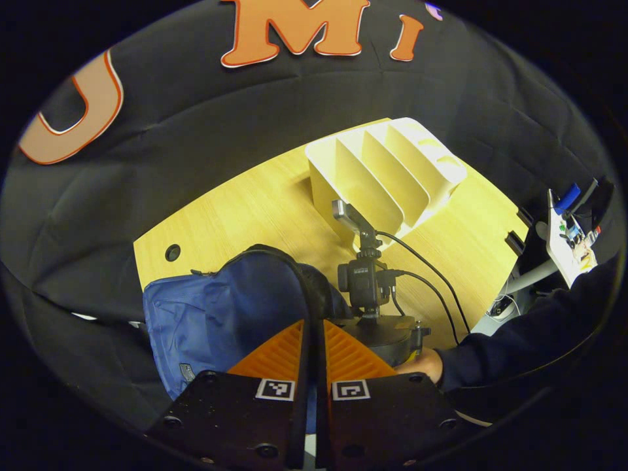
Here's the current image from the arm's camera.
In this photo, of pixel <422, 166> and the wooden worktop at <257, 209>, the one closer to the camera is pixel <422, 166>.
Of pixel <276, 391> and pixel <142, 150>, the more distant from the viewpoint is pixel <142, 150>.
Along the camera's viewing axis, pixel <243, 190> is 24 inches out.
